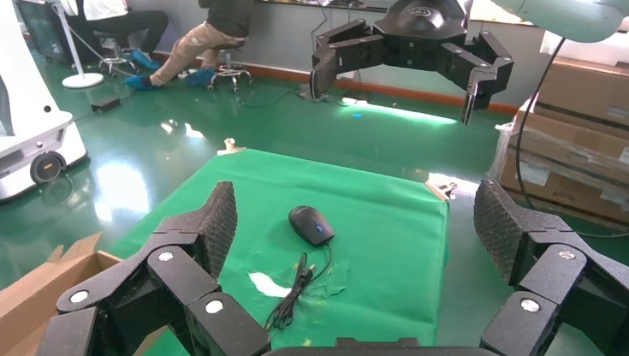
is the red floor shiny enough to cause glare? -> Floor's green, not red, but yes, it's shiny.
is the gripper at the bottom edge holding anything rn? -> No, its fingers are open and there's nothing between them that it's gripping.
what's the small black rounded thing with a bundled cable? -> It's a wired computer mouse.
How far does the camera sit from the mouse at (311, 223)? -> 711 millimetres from the camera.
